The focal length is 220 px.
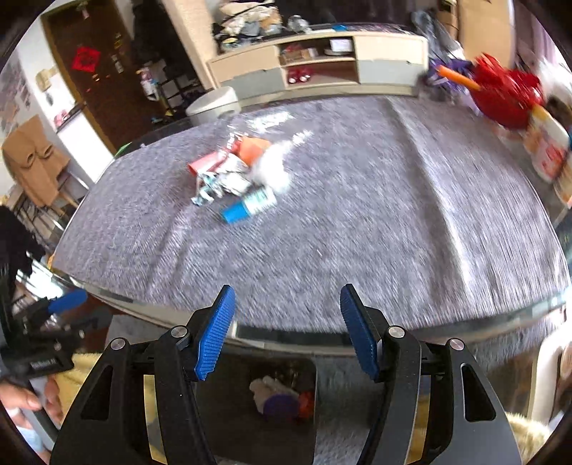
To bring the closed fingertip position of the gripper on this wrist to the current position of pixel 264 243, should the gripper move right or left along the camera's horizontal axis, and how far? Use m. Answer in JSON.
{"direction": "left", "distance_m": 0.021}

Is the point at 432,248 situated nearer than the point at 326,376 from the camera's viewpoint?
Yes

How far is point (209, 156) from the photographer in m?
0.275

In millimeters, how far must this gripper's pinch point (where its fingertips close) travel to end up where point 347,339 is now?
63

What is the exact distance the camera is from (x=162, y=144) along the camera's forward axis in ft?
1.450

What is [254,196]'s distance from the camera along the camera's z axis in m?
0.224

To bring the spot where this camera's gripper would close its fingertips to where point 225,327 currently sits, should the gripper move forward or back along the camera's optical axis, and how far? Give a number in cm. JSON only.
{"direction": "back", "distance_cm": 3.2}

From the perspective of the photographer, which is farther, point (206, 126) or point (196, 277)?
point (206, 126)

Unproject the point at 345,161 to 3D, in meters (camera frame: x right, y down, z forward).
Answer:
(0.072, -0.089, 0.250)

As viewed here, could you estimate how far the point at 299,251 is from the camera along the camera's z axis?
0.196 m

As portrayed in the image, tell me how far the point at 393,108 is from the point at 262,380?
0.622m

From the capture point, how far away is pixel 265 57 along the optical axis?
1102 millimetres

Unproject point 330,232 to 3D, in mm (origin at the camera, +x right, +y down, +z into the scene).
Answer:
(41, -3, 199)

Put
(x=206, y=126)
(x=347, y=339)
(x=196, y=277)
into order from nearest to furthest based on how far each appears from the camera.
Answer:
(x=347, y=339), (x=196, y=277), (x=206, y=126)

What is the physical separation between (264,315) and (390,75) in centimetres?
156.2

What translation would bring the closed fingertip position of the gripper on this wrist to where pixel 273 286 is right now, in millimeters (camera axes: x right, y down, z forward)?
(-12, 6, 52)

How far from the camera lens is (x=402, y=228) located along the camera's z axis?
0.183 meters

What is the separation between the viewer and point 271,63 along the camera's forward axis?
1.142 m

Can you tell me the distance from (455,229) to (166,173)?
0.433 meters

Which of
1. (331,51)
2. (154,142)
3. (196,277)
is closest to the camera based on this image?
(196,277)

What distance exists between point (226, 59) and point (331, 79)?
745 millimetres

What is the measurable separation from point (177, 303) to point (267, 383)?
0.370 meters

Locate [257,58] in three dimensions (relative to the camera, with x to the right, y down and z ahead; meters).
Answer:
(-0.190, -1.178, 1.108)

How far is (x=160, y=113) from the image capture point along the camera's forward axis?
5.996 feet

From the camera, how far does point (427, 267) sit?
15.6 cm

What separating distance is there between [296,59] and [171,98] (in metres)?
1.319

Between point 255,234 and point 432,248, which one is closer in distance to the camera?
point 432,248
